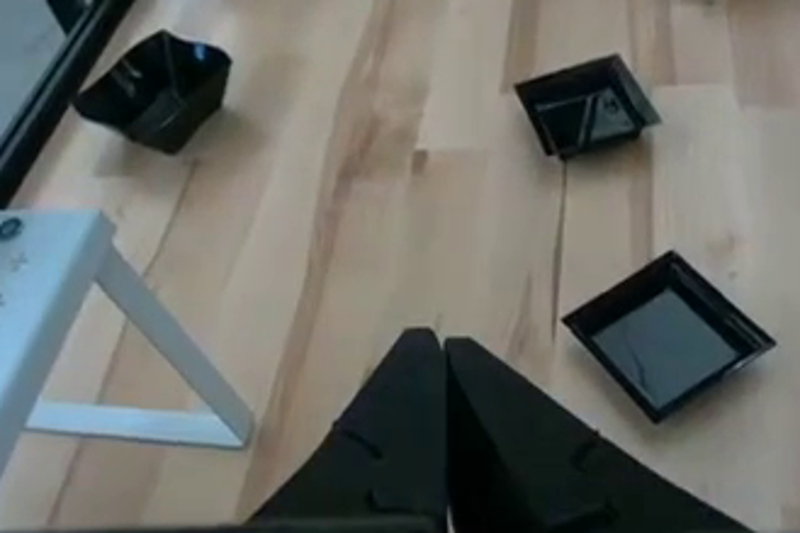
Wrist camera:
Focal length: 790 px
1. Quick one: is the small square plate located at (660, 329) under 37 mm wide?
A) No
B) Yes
A)
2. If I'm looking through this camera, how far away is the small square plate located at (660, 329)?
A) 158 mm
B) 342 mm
B)
